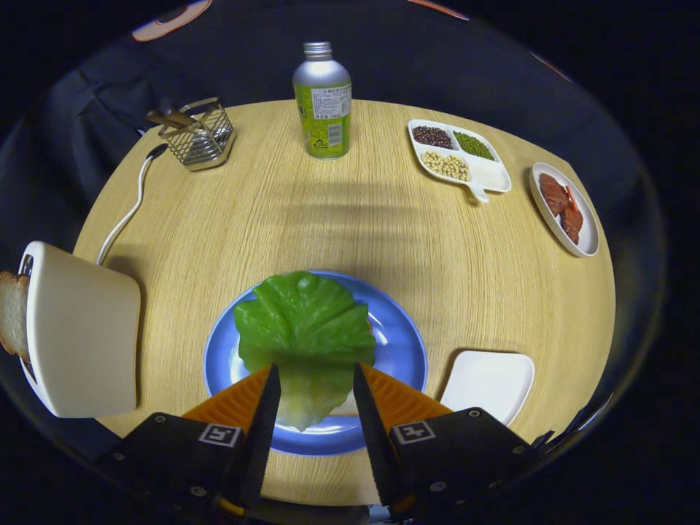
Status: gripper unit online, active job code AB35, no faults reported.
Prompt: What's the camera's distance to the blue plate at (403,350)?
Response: 7.8 inches

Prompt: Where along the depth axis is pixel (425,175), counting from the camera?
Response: 11.7 inches

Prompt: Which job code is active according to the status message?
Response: Job code AB35

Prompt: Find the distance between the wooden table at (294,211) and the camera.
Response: 10.5 inches

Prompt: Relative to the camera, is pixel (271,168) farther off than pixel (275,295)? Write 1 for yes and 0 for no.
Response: 1

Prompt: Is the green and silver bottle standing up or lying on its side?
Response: The bottle is standing upright.

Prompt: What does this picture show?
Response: A gripper with black and orange fingers reaches over a green leaf on a blue plate, on a wooden table that also holds a toaster, a bottle and several dishes of food.

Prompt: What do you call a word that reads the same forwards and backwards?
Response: It is called a palindrome.

